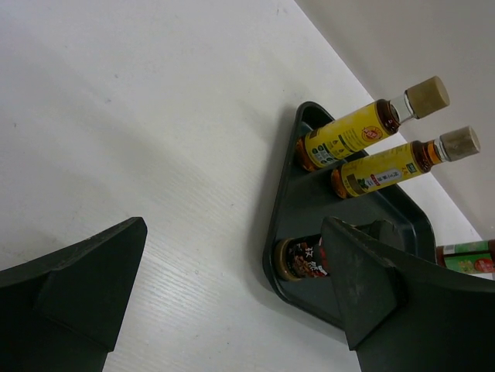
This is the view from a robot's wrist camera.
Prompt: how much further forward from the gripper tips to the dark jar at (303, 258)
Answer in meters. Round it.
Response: about 0.04 m

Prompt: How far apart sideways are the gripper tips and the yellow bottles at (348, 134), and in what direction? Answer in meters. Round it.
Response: right: 0.11 m

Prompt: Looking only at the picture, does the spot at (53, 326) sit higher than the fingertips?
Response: no

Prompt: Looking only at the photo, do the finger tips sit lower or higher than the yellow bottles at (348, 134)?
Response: lower

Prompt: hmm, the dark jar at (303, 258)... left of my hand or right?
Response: right

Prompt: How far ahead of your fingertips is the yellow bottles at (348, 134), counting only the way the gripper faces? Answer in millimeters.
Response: about 152 mm

